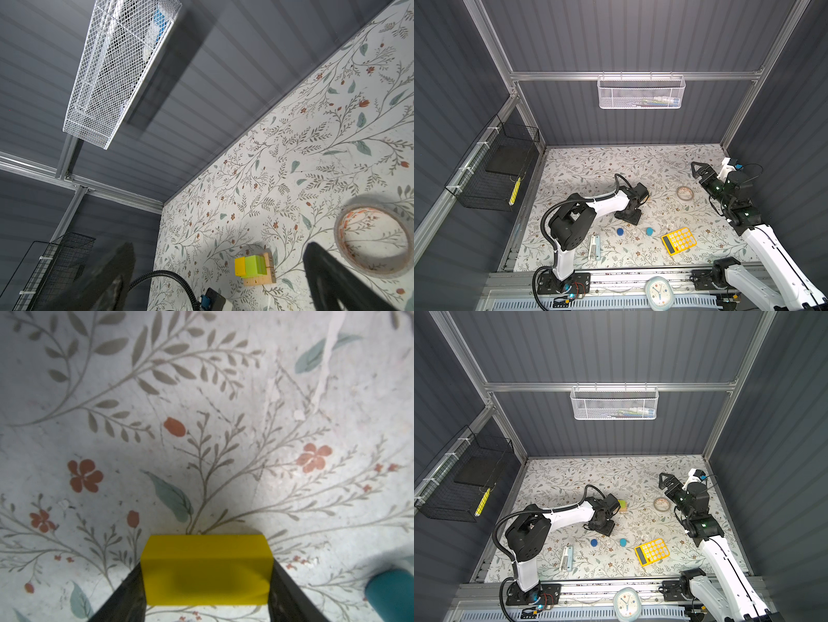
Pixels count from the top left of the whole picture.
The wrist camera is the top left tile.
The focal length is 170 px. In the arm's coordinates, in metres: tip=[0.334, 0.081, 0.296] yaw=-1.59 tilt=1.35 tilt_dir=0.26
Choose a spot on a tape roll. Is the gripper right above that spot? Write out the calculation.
Tape roll: at (374, 240)
Spot straight below the gripper: (380, 293)
Error right in the image ≈ 0.025 m, ignoring height (the point only appears left of the landing spot because of the viewpoint)
Error up in the image ≈ 0.056 m
Image right, in the arm's axes = (cos(yaw), sin(yaw)) = (cos(-1.59), sin(-1.59)) = (-0.019, -1.000)
Image up, in the arm's axes = (-sin(yaw), cos(yaw)) = (1.000, -0.019)
Move = error right · image right + error up · image up = 0.025 · (-0.019, -1.000) + 0.056 · (1.000, -0.019) = (0.056, -0.026) m
Goal = tip + move = (0.334, 0.081) + (0.056, -0.026) = (0.390, 0.055) m
Distance to move = √(0.056² + (-0.026)²) = 0.062 m
Lined up (within 0.02 m)? 0.062 ≥ 0.02, so no
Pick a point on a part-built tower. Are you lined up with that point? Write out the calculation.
Part-built tower: at (254, 269)
Spot straight below the gripper: (380, 293)
Error right in the image ≈ -0.172 m
Error up in the image ≈ 0.047 m
Image right, in the arm's axes = (cos(yaw), sin(yaw)) = (cos(-1.59), sin(-1.59)) = (-0.019, -1.000)
Image up, in the arm's axes = (-sin(yaw), cos(yaw)) = (1.000, -0.019)
Move = error right · image right + error up · image up = -0.172 · (-0.019, -1.000) + 0.047 · (1.000, -0.019) = (0.050, 0.171) m
Goal = tip + move = (0.334, 0.081) + (0.050, 0.171) = (0.384, 0.252) m
Distance to move = √(0.050² + 0.171²) = 0.178 m
Lined up (within 0.02 m)? 0.178 ≥ 0.02, so no
